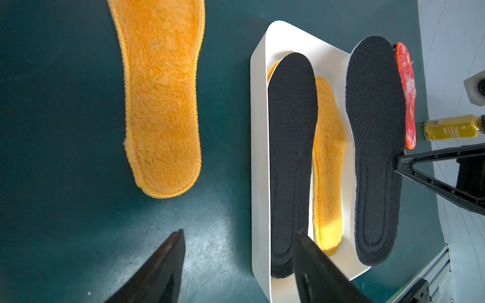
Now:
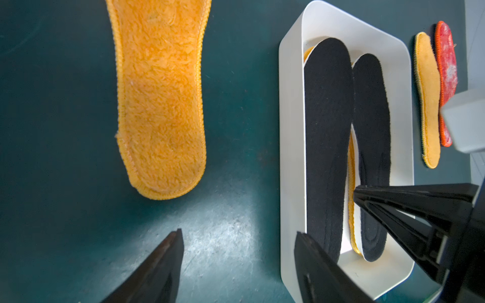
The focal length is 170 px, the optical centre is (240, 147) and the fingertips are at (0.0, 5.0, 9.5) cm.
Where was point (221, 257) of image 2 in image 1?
[216, 250]
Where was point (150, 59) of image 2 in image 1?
[154, 78]
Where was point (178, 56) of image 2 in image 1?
[177, 75]
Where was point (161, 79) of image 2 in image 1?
[163, 94]
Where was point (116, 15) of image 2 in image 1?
[125, 42]
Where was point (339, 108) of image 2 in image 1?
[304, 112]
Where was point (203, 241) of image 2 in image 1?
[199, 236]
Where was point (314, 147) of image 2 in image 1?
[281, 147]
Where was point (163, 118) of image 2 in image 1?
[164, 127]
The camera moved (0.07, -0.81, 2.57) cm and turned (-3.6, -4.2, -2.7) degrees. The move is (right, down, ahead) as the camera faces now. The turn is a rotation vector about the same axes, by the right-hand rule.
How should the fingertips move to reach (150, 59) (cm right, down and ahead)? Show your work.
Same point in image 1: (154, 78)
Lens distortion: small, but non-square pixels can throw off triangulation
Depth by eye ≈ 11.9 cm
Right of the camera ≈ -6.3 cm
Down from the camera ≈ -5.8 cm
Offset = (right, down, depth) - fingertips = (-6.3, -5.8, 11.9) - (0.0, 5.0, 9.5) = (-6.3, -10.8, 2.4) cm
Between the fingers? no
